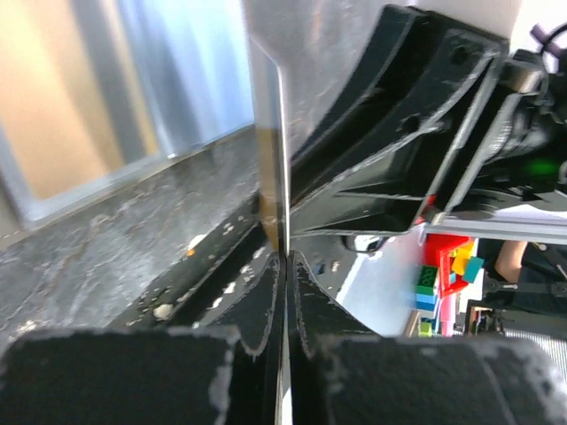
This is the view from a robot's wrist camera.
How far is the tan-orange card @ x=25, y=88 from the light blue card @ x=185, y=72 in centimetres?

6.8 centimeters

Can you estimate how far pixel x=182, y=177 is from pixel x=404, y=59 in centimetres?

11.9 centimeters

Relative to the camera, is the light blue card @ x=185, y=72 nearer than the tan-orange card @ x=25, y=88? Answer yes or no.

No

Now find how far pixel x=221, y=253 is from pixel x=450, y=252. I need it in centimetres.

64.3 centimeters

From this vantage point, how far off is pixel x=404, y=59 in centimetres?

18.1 centimeters

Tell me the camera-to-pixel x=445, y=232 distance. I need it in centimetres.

74.2 centimeters

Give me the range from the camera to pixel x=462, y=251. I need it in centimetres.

75.7 centimeters

